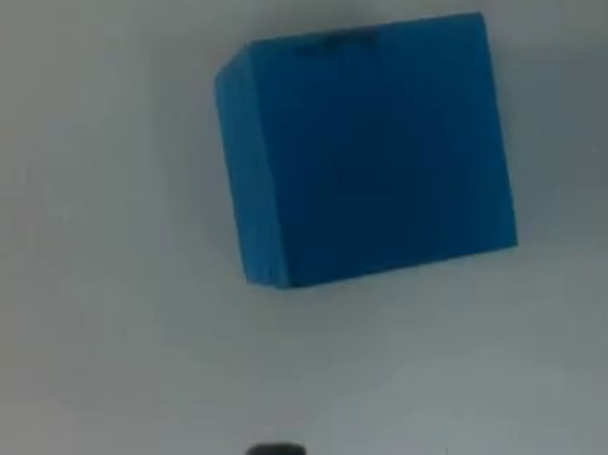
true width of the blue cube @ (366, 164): 2.5 inches
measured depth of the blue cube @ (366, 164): 8.7 inches
